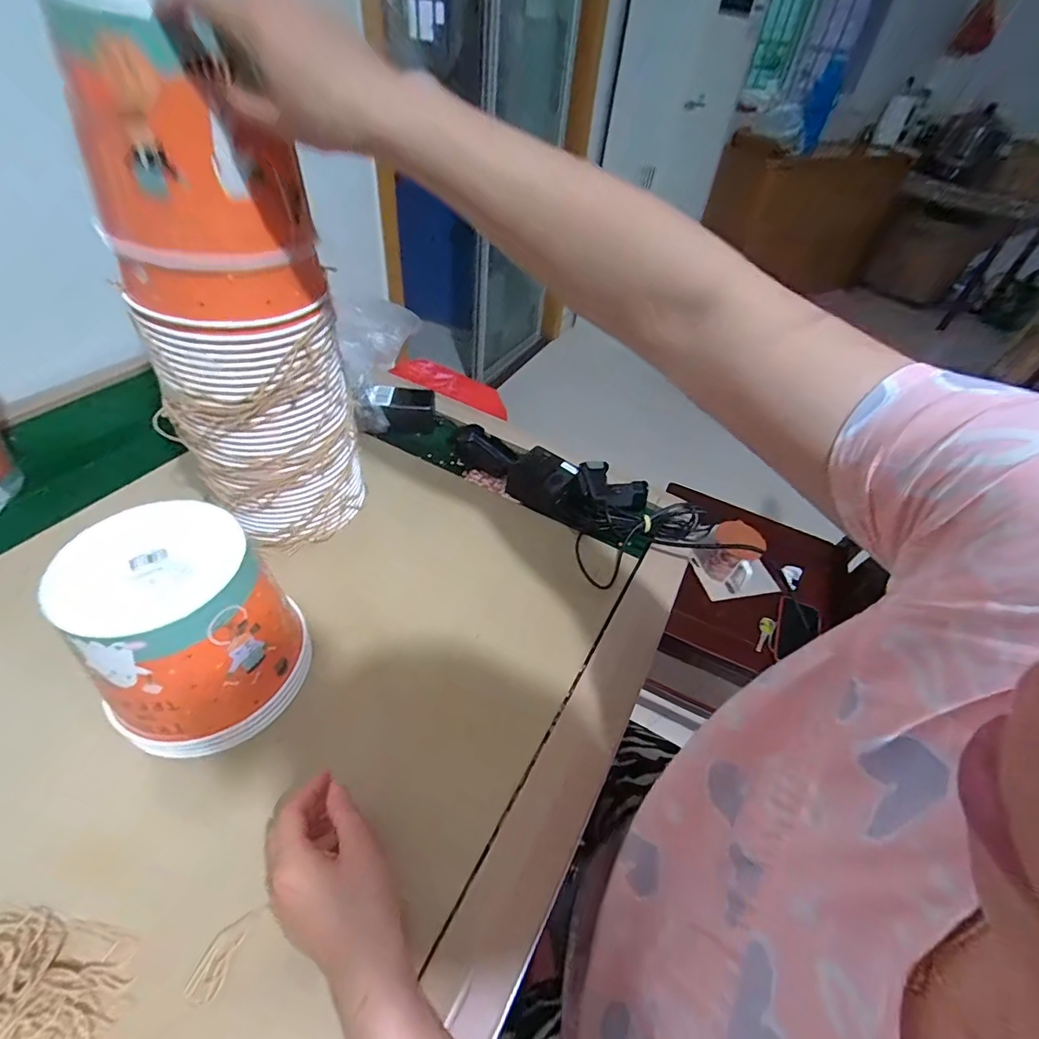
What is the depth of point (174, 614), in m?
0.352
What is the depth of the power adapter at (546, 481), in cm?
69.5
